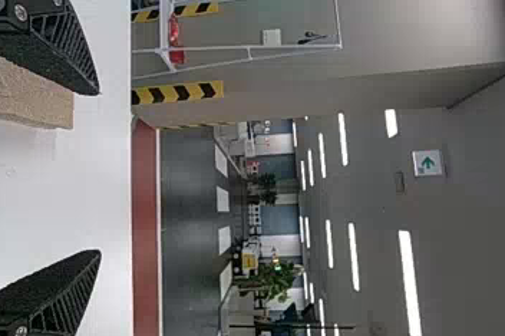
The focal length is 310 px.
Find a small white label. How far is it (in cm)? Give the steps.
Location: (426, 158)
Opposite edges: (427, 151), (428, 176)
Apparent size = sqrt((428 - 427)^2 + (176 - 151)^2) = 25 px
Real size: about 22.5 cm
Distance = focal length * real size / apparent size = 310 * 22.5 / 25 = 279.0 cm
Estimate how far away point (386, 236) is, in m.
4.472
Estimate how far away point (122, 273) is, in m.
0.549
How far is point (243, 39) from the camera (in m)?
2.262
